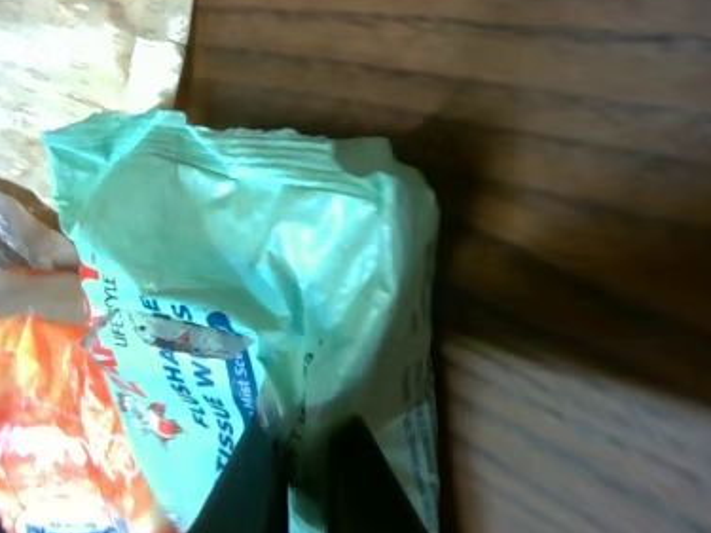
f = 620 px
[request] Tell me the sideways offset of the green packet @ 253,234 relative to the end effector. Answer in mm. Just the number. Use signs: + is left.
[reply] 10
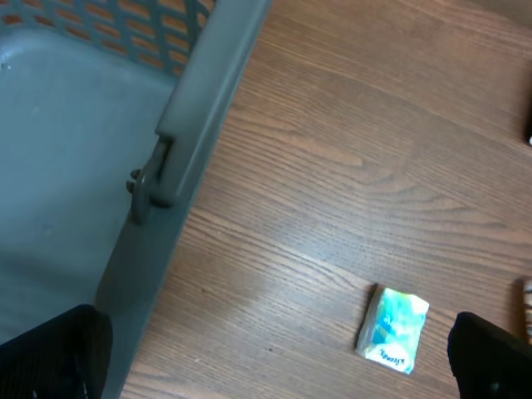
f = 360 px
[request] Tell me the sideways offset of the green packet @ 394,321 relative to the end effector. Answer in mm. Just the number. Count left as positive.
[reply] -116
